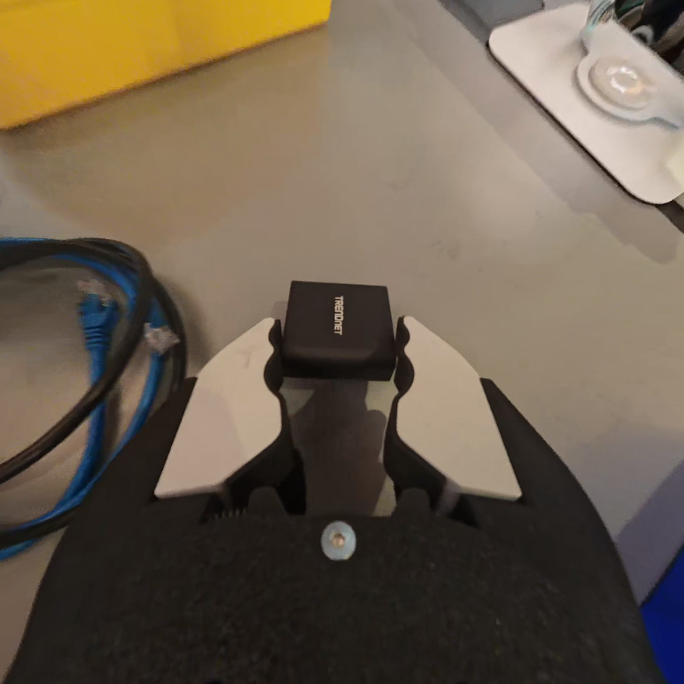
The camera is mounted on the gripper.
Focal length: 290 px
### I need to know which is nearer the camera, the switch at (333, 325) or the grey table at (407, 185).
The switch.

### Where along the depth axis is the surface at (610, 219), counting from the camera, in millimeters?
232 mm.

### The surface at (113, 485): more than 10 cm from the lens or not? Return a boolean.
False

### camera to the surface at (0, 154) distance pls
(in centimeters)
18.3 cm.

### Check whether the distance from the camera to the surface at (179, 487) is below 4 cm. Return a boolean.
False

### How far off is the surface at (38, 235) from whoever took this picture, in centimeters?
17.2 cm.

